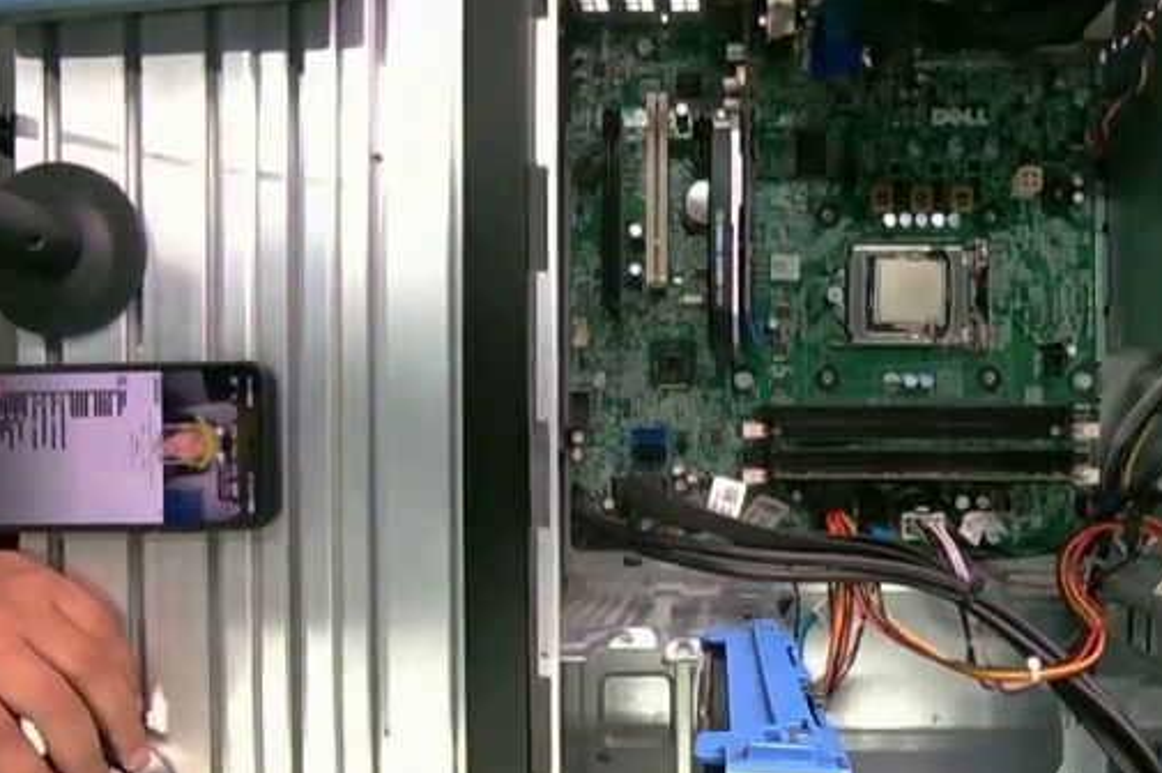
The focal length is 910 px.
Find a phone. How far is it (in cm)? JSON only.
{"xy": [88, 447], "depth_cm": 42.6}
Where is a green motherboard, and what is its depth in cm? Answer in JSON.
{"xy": [949, 162], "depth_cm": 41.8}
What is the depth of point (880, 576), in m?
0.36
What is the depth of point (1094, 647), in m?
0.35
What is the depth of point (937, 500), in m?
0.40
